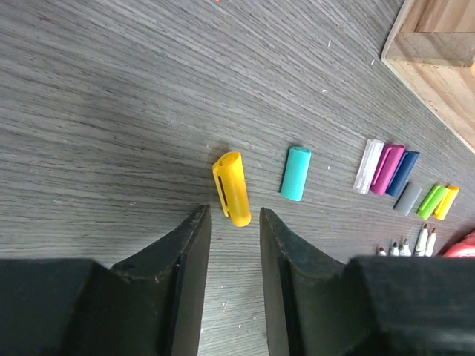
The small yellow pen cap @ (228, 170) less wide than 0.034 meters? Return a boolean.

True

